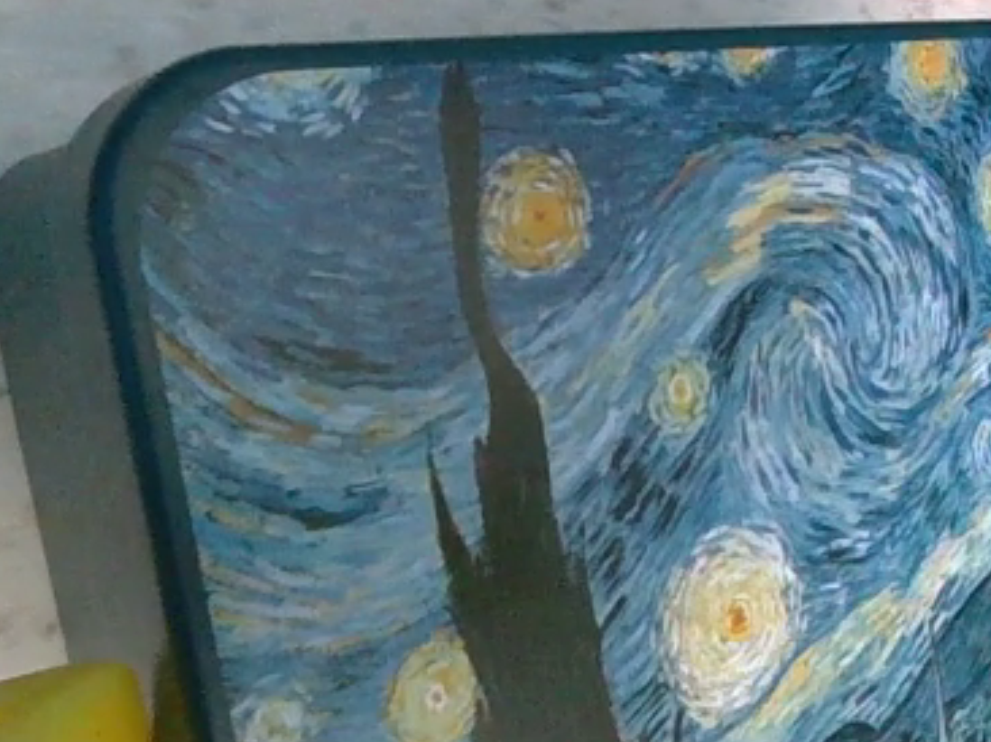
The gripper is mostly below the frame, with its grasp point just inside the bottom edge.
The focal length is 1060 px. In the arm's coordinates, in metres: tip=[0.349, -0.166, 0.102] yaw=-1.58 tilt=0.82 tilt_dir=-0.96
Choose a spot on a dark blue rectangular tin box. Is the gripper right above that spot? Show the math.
Dark blue rectangular tin box: at (653, 505)
Where the gripper would land: (521, 682)
Error right in the image ≈ 0.018 m
Error up in the image ≈ 0.016 m
Image right, in the arm's axes = (cos(yaw), sin(yaw)) = (cos(-1.58), sin(-1.58)) = (-0.009, -1.000)
Image up, in the arm's axes = (-sin(yaw), cos(yaw)) = (1.000, -0.009)
Move = error right · image right + error up · image up = 0.018 · (-0.009, -1.000) + 0.016 · (1.000, -0.009) = (0.016, -0.018) m
Goal = tip + move = (0.349, -0.166) + (0.016, -0.018) = (0.365, -0.184) m
Length of the move = √(0.016² + (-0.018)²) = 0.024 m
Lined up (within 0.02 m)? 0.024 ≥ 0.02, so no
